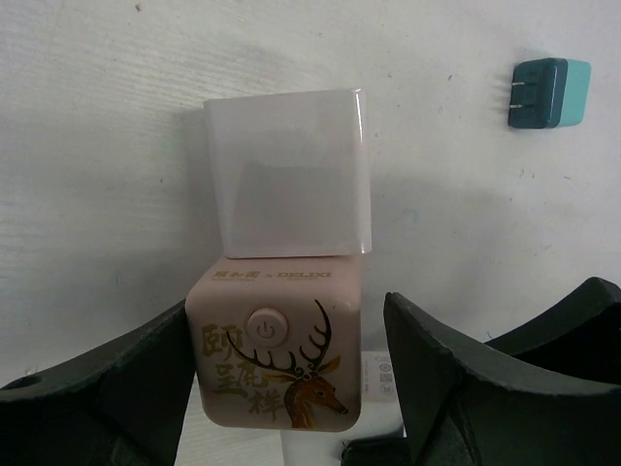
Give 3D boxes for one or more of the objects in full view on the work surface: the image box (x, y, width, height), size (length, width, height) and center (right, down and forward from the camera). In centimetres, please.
- white box: [205, 89, 167, 169], [5.3, 4.5, 6.2], [-1.5, -2.3, 14.3] cm

